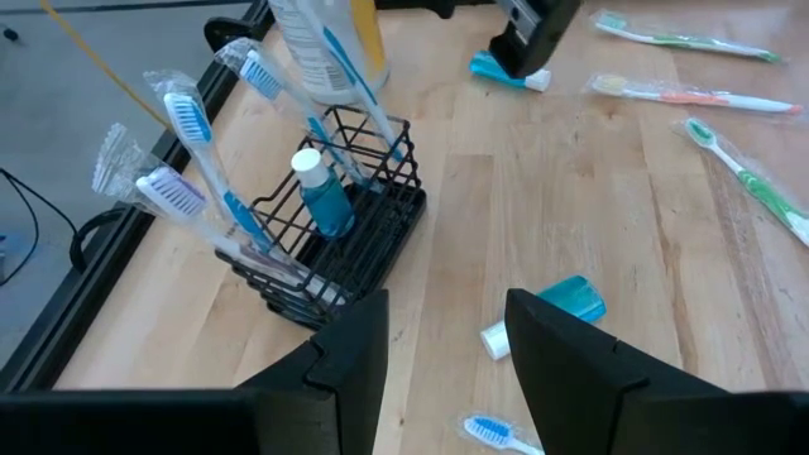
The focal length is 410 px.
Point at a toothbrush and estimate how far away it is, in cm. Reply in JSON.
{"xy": [788, 214], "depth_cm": 31.9}
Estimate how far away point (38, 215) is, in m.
1.712
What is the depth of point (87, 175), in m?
1.806
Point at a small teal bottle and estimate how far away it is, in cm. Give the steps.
Location: (324, 196)
Opposite edges: (304, 201), (340, 183)
Size in the image = √((340 - 304)² + (201 - 183)²) = 40 px
Physical size ≈ 3.2 cm
Depth = focal length × physical size / size in the image = 410 × 3.2 / 40 = 32.8 cm
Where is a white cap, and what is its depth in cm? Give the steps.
Location: (310, 168)
Opposite edges: (301, 150), (319, 186)
Size in the image = √((319 - 301)² + (186 - 150)²) = 40 px
Physical size ≈ 2.9 cm
Depth = focal length × physical size / size in the image = 410 × 2.9 / 40 = 29.7 cm
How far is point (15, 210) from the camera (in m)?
1.750
